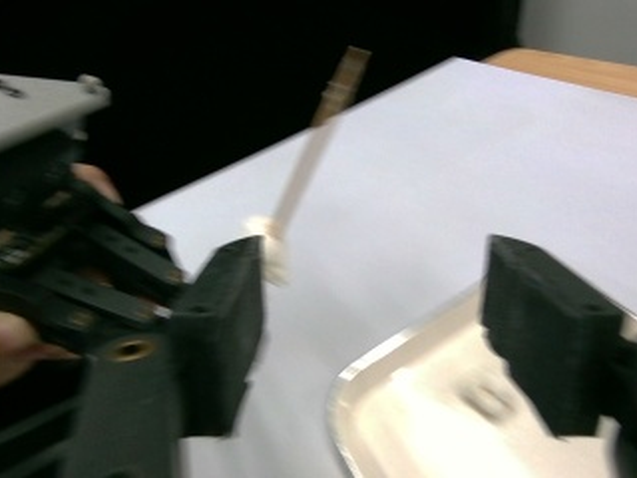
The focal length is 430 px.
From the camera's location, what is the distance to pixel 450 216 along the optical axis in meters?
0.326

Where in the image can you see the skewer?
(301,174)

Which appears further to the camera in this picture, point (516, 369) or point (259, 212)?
point (259, 212)

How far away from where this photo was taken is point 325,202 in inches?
15.42

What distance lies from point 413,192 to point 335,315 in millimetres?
139

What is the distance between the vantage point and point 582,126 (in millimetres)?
363

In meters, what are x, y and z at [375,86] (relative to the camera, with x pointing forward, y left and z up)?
(0.960, -0.128, 0.340)

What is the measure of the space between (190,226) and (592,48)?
1199mm

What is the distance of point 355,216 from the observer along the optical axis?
36.3cm

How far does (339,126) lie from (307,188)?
126 millimetres

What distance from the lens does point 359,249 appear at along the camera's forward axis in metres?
0.328

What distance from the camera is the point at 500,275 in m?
0.090

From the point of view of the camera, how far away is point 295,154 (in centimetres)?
48.5

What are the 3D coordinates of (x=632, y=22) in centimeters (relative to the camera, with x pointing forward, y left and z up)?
(101.7, -76.6, 52.8)

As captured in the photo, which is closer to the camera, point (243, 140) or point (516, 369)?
point (516, 369)

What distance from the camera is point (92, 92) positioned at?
16.4 centimetres

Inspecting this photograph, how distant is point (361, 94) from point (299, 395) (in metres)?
0.821
